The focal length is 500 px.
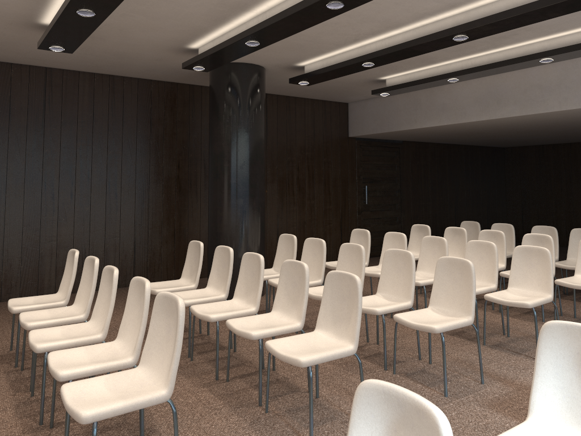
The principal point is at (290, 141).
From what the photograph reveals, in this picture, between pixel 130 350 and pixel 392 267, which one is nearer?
pixel 130 350

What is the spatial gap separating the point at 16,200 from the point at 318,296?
14.5 ft

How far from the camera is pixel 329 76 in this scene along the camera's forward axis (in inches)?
260

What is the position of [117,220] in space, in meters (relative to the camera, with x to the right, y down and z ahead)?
(-2.56, 1.17, 7.36)

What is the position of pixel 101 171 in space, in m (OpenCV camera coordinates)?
(-2.77, 0.44, 7.28)

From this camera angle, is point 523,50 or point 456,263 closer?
point 456,263

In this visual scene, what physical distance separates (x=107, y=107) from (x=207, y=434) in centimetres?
542

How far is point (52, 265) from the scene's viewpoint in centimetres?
681

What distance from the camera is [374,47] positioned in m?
5.82

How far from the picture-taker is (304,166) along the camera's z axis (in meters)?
9.39

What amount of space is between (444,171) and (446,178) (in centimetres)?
18

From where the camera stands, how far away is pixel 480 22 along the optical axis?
4521 mm

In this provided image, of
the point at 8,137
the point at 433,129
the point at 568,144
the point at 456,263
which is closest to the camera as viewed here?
the point at 456,263

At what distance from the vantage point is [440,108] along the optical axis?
27.0ft

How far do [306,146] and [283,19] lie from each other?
528 cm

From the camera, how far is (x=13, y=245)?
656cm

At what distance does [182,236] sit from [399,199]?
5016mm

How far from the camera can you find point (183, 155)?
8016 millimetres

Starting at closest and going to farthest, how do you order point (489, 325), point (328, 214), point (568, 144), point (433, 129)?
point (489, 325), point (433, 129), point (328, 214), point (568, 144)

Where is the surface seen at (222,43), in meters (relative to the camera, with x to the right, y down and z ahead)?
(-0.71, -1.03, 5.23)

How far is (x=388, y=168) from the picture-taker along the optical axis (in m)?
10.7

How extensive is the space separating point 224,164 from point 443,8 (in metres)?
3.42

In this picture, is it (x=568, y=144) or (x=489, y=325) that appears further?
(x=568, y=144)
